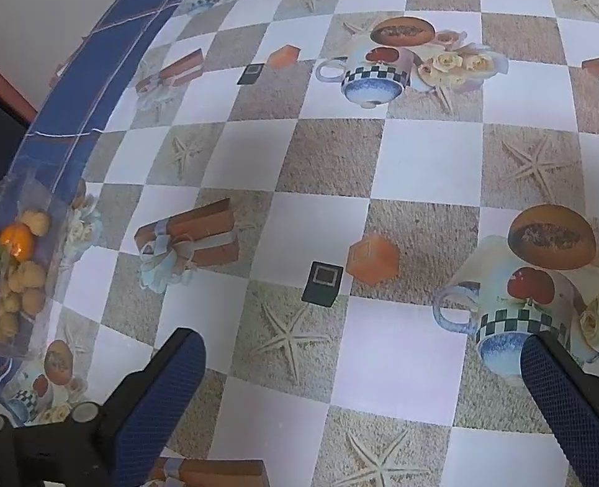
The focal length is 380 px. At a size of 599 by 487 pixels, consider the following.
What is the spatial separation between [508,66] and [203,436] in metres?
0.327

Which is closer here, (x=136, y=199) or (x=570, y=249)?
(x=570, y=249)

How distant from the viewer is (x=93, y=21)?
692 mm

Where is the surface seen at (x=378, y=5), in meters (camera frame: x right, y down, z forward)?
(0.065, -0.215, 0.291)

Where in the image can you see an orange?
(16, 238)

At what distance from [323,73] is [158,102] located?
0.592ft

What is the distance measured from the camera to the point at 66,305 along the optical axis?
0.306m

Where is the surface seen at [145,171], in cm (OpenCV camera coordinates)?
(-14.0, -6.1, 32.0)

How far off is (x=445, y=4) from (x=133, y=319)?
0.365m

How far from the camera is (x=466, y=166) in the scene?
0.214m

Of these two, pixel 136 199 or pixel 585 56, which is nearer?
pixel 585 56

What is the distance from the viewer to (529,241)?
0.606 ft

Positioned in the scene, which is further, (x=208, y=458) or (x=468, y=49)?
(x=468, y=49)

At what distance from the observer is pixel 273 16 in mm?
338

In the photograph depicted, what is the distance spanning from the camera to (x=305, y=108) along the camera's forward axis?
10.89 inches

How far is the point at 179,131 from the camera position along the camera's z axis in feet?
1.057

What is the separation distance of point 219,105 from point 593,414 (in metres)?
0.329

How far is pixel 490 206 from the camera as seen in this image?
20.0 centimetres
